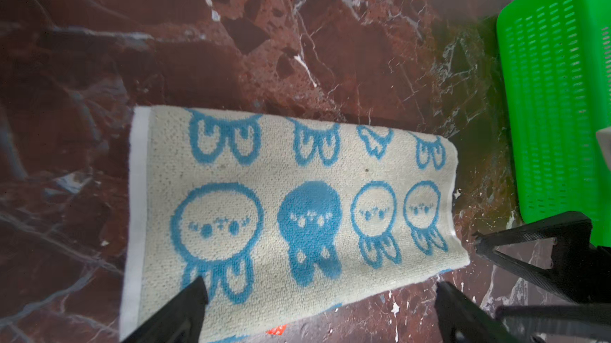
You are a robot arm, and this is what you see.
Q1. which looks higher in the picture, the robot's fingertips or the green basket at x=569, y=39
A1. The green basket at x=569, y=39.

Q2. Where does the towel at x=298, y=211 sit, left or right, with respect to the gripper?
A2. Left.

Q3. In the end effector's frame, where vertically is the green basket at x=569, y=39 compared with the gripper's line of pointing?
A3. Up 8 centimeters.

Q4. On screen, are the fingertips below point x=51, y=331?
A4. No.

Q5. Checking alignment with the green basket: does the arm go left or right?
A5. Right.

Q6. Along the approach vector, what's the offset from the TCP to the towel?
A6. 7 centimeters.

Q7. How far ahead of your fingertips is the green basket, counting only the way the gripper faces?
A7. 23 centimeters.

